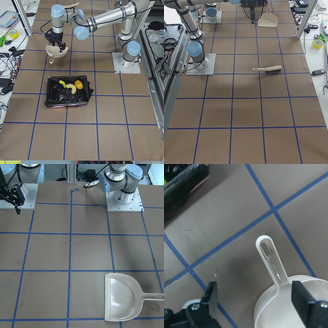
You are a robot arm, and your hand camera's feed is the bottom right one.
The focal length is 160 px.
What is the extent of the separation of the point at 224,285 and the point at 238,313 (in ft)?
0.260

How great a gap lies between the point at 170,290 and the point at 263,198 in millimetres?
304

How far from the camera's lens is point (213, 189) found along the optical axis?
35.1 centimetres

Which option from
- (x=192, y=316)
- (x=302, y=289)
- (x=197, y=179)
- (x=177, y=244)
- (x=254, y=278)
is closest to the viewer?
(x=192, y=316)

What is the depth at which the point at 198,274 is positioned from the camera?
0.370m

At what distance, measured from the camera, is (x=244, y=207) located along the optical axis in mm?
365

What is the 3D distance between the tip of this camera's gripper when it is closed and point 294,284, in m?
0.039

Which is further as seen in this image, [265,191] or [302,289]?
[265,191]

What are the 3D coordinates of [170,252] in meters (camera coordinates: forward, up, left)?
(0.355, -0.014, 0.170)

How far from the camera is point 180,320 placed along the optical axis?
3.78 inches

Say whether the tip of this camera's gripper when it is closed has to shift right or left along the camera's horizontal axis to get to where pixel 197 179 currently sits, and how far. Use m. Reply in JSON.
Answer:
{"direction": "left", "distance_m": 0.092}

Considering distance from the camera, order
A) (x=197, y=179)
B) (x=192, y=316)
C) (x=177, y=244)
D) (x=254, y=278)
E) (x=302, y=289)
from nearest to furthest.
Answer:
(x=192, y=316) < (x=302, y=289) < (x=197, y=179) < (x=177, y=244) < (x=254, y=278)

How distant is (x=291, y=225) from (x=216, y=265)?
202mm

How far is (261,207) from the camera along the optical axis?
1.215 feet

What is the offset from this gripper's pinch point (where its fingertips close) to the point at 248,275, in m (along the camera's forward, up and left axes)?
(0.227, -0.032, 0.002)

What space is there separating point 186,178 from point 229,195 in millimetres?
124

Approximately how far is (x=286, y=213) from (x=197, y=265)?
243 millimetres

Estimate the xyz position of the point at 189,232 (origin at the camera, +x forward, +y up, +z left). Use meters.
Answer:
(0.356, 0.030, 0.126)

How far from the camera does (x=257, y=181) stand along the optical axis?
1.185 ft

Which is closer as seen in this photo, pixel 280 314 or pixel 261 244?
pixel 261 244

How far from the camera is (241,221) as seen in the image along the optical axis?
36.8cm

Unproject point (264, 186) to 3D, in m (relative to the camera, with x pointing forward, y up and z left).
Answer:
(0.364, 0.137, -0.042)

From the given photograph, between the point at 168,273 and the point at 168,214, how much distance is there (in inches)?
5.20

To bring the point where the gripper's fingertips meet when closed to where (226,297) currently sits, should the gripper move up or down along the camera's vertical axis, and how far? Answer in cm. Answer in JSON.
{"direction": "down", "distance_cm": 8.6}

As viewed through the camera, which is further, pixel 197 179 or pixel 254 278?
pixel 254 278

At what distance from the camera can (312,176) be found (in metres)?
0.376

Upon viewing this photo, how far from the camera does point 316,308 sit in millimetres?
99
